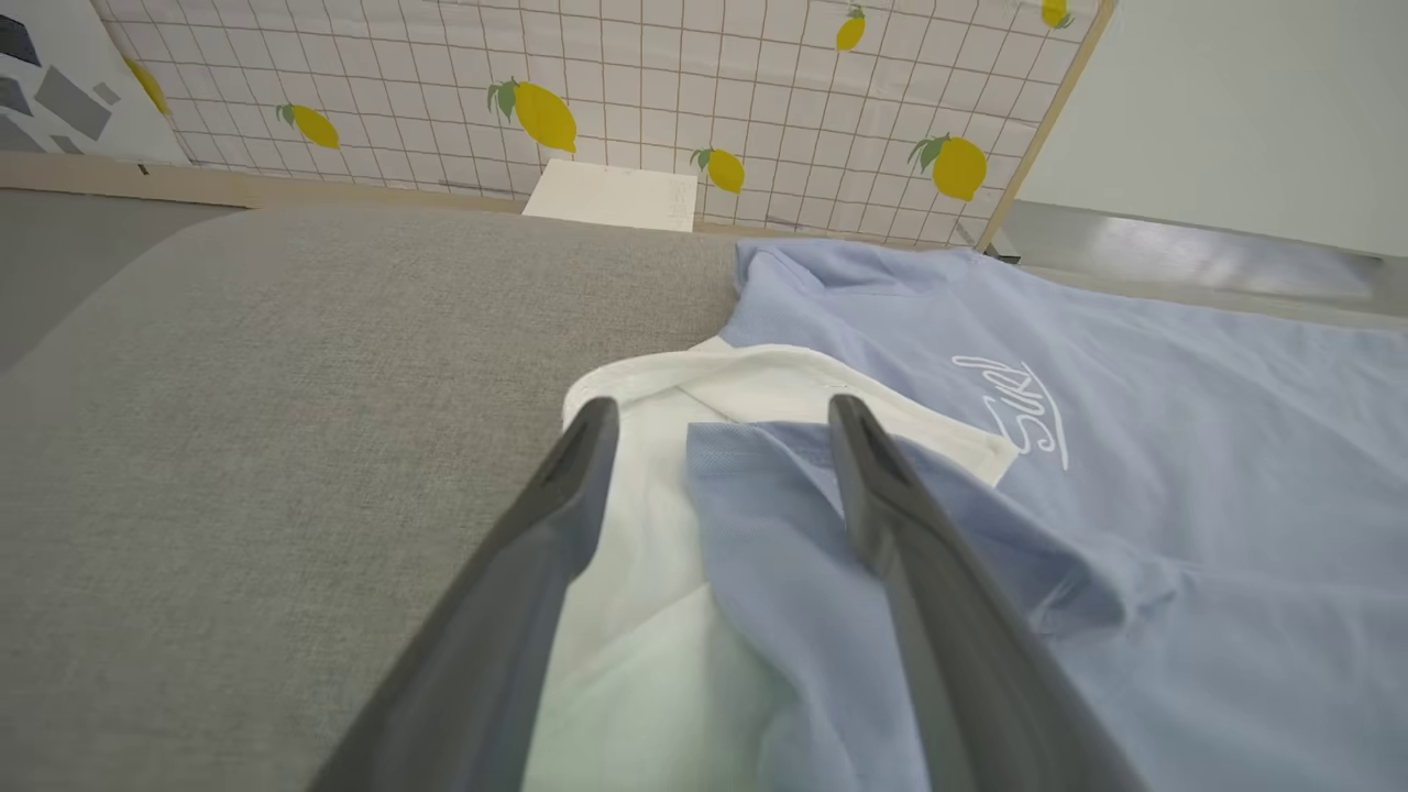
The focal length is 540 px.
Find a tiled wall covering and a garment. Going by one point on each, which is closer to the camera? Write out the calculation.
Tiled wall covering: pixel (848, 113), depth ~ 72.3 cm
Garment: pixel (1205, 425), depth ~ 24.0 cm
Compare the depths: 24.0 < 72.3
Closer to the camera: garment
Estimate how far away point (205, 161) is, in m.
0.819
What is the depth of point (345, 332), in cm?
23.6
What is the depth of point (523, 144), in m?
0.777
